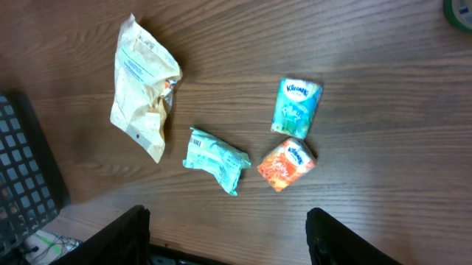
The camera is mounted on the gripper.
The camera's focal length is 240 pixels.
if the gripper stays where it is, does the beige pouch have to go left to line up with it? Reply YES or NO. NO
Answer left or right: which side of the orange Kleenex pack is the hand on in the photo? left
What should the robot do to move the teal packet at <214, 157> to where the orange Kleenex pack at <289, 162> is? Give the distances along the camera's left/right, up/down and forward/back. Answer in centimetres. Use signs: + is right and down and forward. 11, 0, -5
